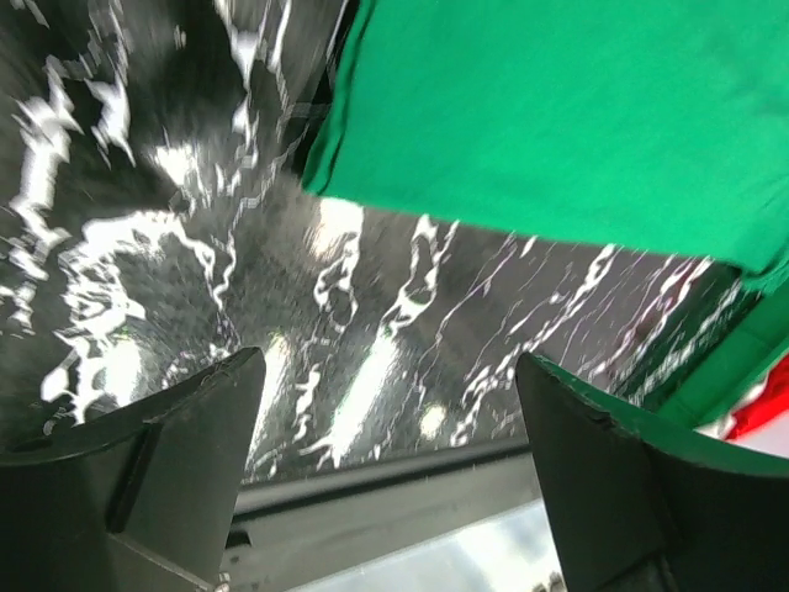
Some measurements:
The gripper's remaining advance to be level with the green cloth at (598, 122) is 146 millimeters.
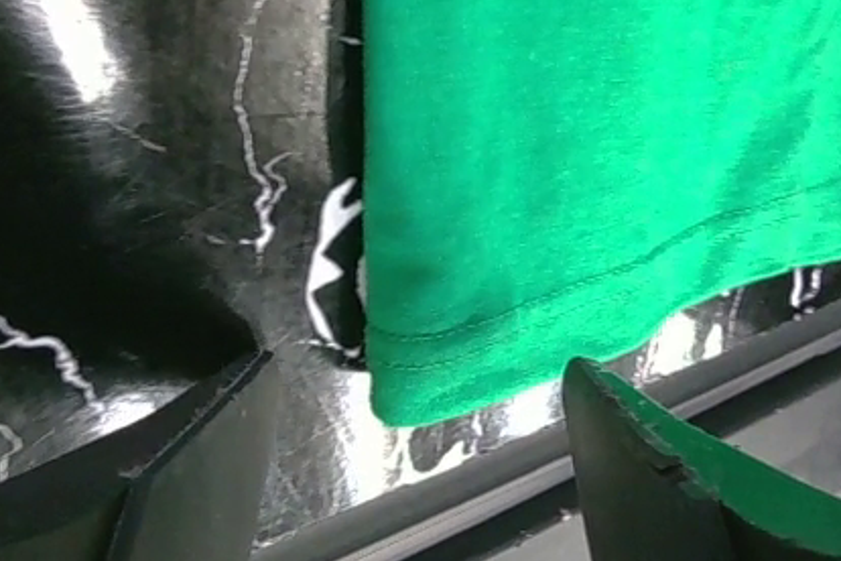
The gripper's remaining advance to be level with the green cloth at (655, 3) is 59 millimeters.
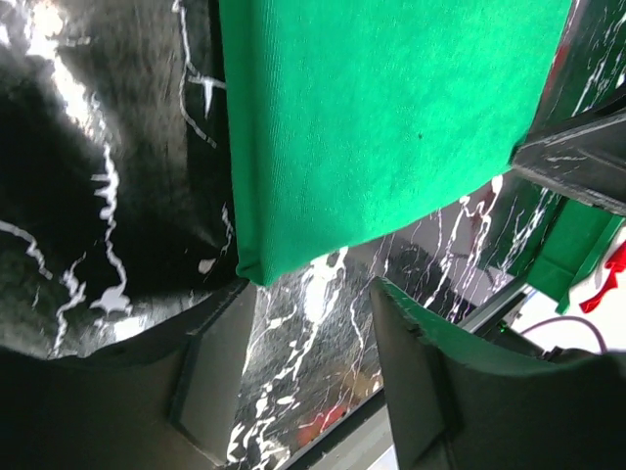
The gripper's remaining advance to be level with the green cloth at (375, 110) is 33 millimeters.
